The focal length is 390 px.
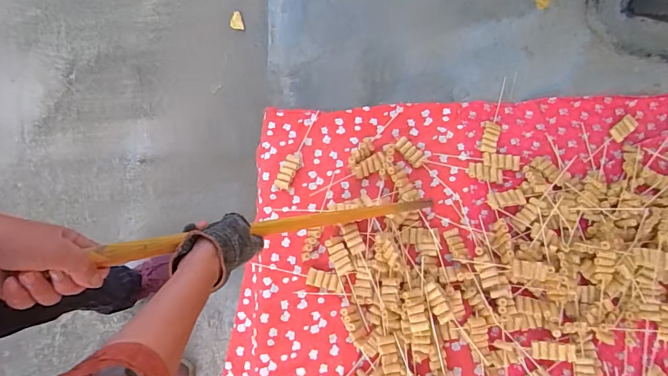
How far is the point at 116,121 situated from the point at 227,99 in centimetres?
35.7

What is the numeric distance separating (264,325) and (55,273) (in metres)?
0.606

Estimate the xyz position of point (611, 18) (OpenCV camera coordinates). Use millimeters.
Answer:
(768, -471, 1088)

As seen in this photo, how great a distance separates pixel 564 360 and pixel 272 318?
2.147 feet

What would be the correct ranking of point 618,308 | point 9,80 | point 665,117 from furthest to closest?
point 9,80
point 665,117
point 618,308

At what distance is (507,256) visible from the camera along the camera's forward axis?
34.56 inches

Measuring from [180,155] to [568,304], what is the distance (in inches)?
41.82

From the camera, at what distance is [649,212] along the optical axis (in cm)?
91.7

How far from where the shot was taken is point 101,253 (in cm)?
39.8

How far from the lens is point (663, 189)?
95.2 centimetres

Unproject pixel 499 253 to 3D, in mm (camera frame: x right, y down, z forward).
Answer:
(375, 147, 890)

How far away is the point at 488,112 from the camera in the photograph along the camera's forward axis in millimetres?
1030

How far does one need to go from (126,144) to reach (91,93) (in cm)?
23.0

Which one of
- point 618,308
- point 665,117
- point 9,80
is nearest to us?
point 618,308

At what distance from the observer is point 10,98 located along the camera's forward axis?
1296mm

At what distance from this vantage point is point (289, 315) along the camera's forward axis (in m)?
0.913

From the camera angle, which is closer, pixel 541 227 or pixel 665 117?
pixel 541 227

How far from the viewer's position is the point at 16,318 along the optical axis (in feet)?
1.868

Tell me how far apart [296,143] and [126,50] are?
67.8 cm

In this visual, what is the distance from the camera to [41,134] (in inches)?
49.00

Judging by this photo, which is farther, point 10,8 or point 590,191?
point 10,8

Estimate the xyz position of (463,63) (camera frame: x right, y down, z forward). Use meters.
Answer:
(0.350, -0.337, 1.061)

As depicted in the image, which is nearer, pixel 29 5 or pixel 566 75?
pixel 566 75
